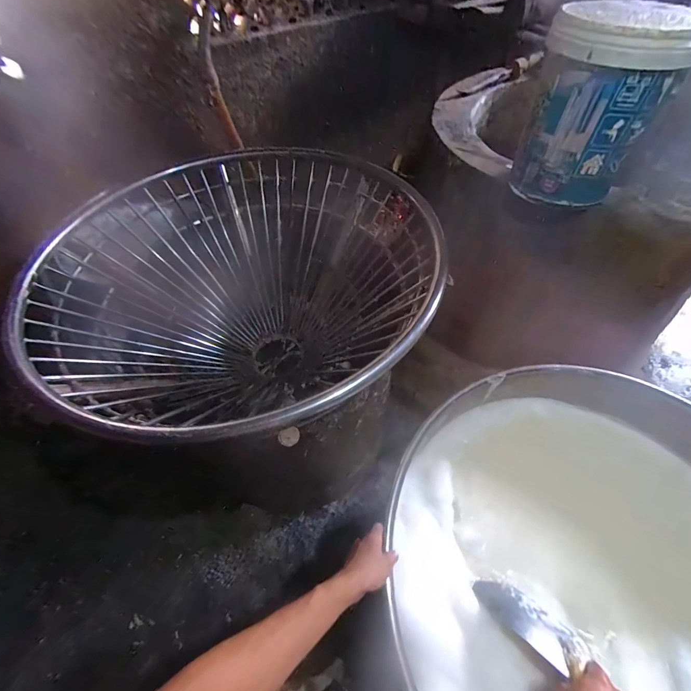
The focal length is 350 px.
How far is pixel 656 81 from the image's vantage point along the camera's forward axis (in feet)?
2.262

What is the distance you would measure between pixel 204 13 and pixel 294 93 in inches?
18.19

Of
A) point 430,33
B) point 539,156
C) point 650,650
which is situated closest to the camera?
point 650,650

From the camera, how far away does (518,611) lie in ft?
1.793

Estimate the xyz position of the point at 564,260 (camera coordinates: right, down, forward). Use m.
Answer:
(0.751, -0.288, 1.164)

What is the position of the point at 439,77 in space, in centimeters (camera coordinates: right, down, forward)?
(47.9, -135.2, 178.8)

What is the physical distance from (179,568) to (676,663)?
0.911 m

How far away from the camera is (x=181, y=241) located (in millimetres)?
1040

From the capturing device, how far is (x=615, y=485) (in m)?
0.738

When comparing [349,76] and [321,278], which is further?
[349,76]

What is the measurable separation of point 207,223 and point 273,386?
0.520 m

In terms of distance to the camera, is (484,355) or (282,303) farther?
(484,355)

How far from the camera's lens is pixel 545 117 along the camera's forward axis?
2.694ft

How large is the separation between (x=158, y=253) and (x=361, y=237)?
1.844ft

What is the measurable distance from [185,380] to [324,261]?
51.7cm

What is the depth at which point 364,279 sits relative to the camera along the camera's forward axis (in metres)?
0.964

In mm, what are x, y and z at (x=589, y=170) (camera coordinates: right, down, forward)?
(595, -424, 835)

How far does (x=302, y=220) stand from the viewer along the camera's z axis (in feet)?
3.470

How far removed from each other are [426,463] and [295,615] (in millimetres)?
410

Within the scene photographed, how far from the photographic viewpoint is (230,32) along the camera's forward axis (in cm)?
131.0

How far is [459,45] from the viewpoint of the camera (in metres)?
1.684

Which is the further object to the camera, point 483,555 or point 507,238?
point 507,238

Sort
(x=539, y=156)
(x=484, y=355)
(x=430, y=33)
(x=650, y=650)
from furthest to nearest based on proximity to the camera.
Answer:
(x=430, y=33) > (x=484, y=355) > (x=539, y=156) > (x=650, y=650)
